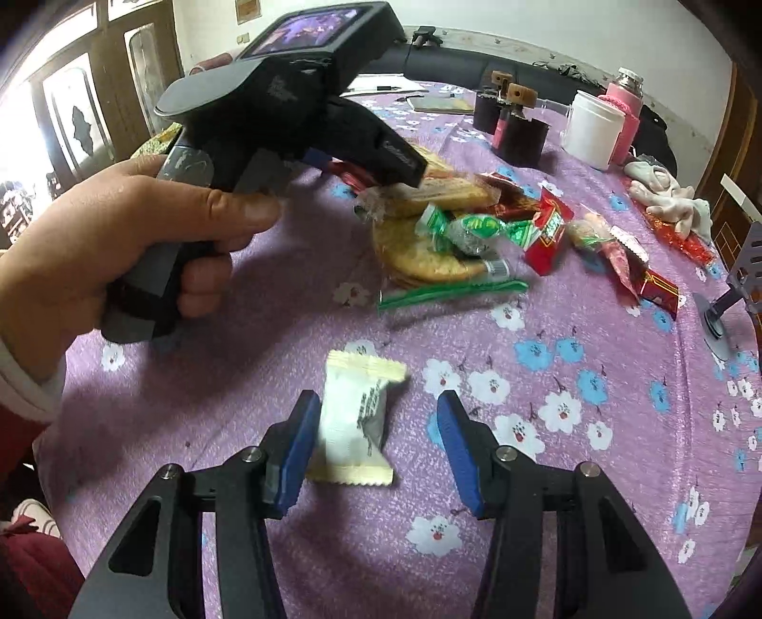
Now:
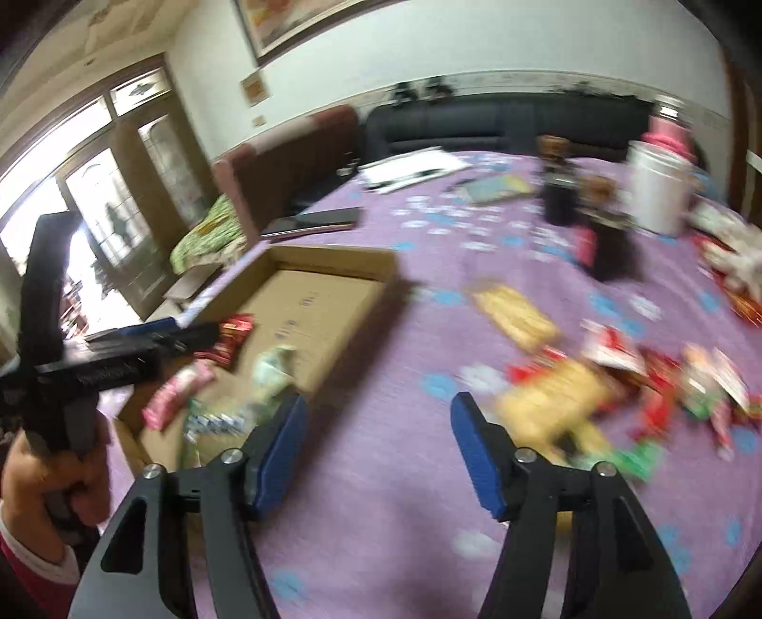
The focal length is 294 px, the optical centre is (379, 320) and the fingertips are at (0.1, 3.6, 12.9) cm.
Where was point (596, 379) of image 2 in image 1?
[477, 185]
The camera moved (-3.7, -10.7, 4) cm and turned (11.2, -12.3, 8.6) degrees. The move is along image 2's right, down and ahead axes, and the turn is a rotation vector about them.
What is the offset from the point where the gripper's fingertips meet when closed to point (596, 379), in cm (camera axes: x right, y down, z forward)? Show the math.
In image 1: (477, 185)
Lens distortion: too large to triangulate
Estimated depth ≈ 14.1 cm
Right of the camera ≈ 13.4 cm
Down from the camera ≈ 3.6 cm
Offset = (right, down, depth) − fingertips = (13.4, 3.6, 14.1) − (0.1, 3.6, 12.9) = (13.3, 0.0, 1.2) cm
Between the fingers? no
